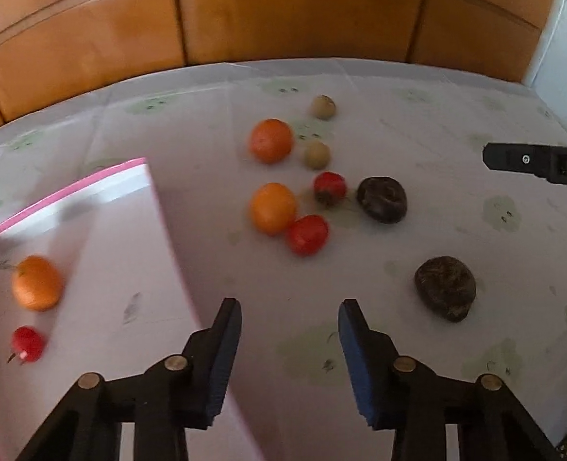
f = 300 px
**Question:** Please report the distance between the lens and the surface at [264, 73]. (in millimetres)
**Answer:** 361 mm.

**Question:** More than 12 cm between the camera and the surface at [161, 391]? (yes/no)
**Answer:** No.

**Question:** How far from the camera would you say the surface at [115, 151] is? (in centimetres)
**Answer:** 26.6 cm.

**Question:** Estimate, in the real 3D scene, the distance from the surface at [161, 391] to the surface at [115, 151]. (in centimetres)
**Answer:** 27.6 cm.

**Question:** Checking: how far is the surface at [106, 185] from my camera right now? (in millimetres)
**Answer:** 214 mm.

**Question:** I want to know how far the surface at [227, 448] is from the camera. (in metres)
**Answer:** 0.132 m.

